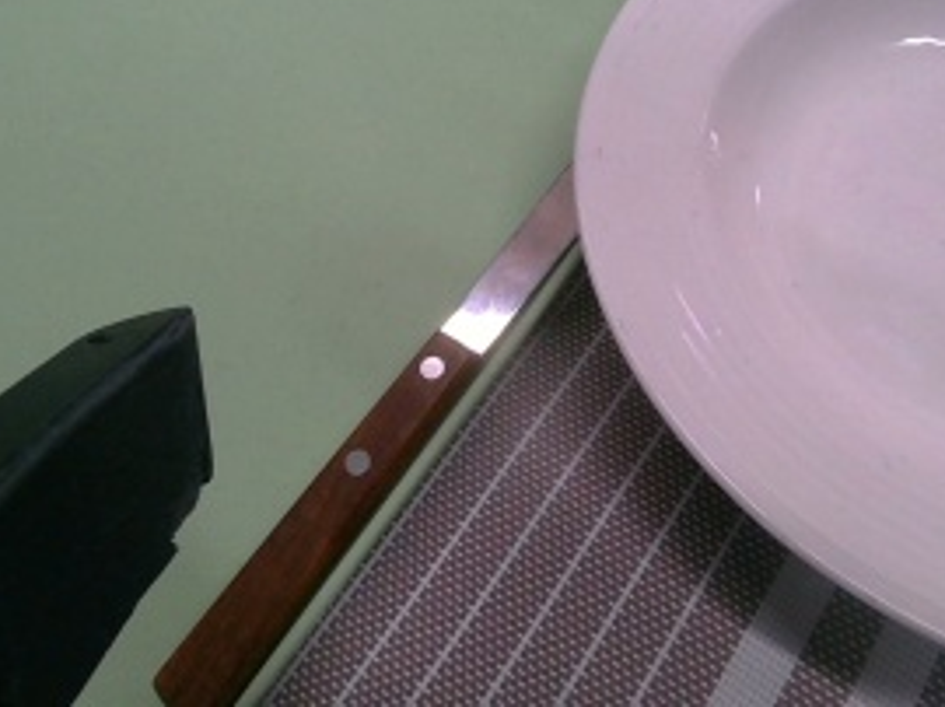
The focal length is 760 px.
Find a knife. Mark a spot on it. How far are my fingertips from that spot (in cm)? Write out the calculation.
Where the fingertips would meet: at (569, 345), depth ≈ 11.2 cm
Knife: at (208, 670), depth ≈ 15.4 cm
Forward = object depth − fingertip depth = 15.4 − 11.2 = 4.2 cm
Right of the fingertips ≈ -7.0 cm
Down from the fingertips ≈ 7.0 cm
Straight-line distance = √(forward² + right² + down²) = √(4.2² + (-7.0)² + 7.0²) = 10.8 cm
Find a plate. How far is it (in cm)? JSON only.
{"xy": [915, 124], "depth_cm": 20.3}
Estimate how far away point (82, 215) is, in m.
0.222
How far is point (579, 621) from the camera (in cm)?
16.5
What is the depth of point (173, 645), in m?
0.169
